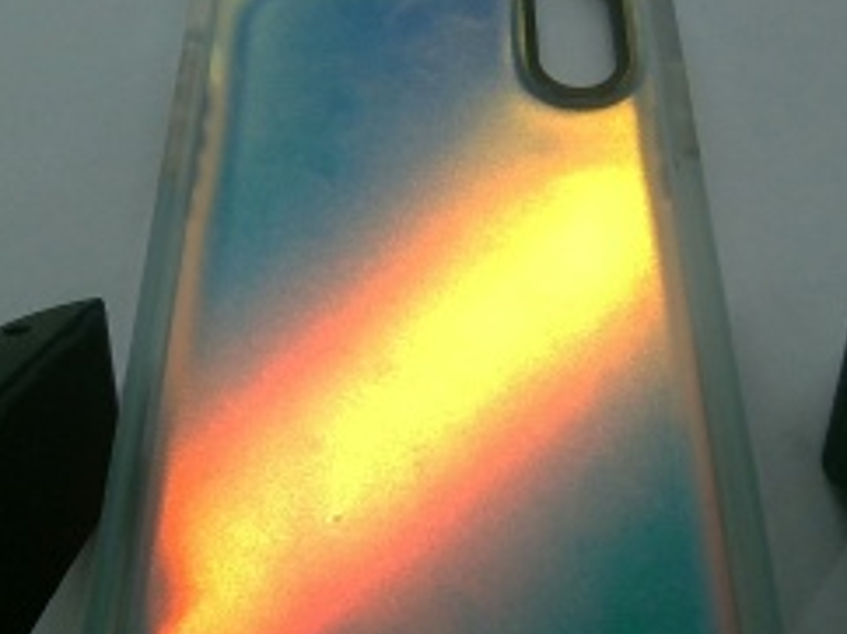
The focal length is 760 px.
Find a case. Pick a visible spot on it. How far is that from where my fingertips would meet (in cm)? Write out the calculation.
Where the fingertips would meet: pixel (459, 336), depth ≈ 11.2 cm
Case: pixel (421, 338), depth ≈ 10.4 cm
Ahead = object depth - fingertip depth = 10.4 - 11.2 = -0.8 cm
Right of the fingertips ≈ -0.6 cm
Down from the fingertips ≈ 0.0 cm
Distance = √(ahead² + right² + down²) = √((-0.8)² + (-0.6)² + 0.0²) = 1.0 cm
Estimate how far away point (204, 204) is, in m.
0.11
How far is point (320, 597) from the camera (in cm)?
9.0
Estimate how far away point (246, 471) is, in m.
0.10
